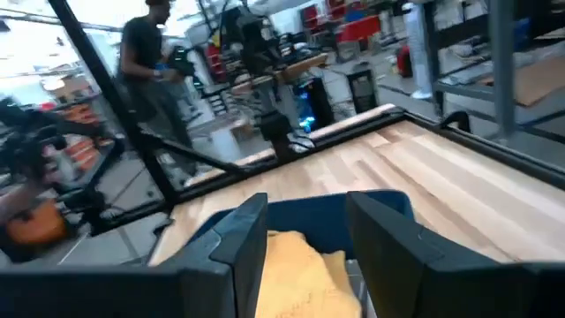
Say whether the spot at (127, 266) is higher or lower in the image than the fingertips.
In the image, the spot at (127, 266) appears lower than the fingertips.

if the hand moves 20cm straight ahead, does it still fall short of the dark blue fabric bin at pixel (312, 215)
Yep

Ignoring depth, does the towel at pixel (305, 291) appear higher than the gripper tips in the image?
Nope.

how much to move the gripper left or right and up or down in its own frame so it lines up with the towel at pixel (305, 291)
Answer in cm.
The in-plane displacement from the gripper axis to the towel at pixel (305, 291) amounts to 1.3cm to the right and 17.8cm down.

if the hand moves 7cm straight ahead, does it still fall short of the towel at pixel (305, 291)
Yep

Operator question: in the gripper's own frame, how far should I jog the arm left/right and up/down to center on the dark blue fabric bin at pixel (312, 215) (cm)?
It's 3.0cm to the right and 15.0cm down in the gripper's frame.

